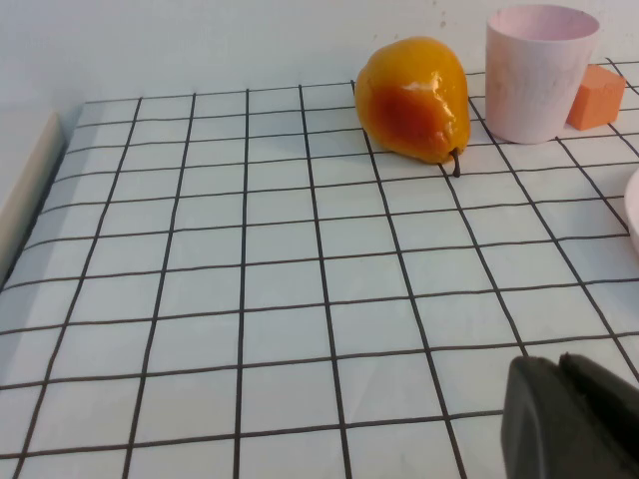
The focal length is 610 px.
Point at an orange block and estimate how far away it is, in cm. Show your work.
Location: (597, 100)
Endpoints: (588, 127), (610, 71)
Size in the image = √((610 - 588)² + (127 - 71)²) = 60 px
Actual size ≈ 4.7 cm
Depth = focal length · actual size / size in the image = 610 · 4.7 / 60 = 47.8 cm
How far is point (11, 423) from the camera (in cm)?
30.5
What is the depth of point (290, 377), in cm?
31.8
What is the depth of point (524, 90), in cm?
45.0
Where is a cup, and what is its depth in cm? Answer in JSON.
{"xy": [540, 45], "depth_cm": 42.0}
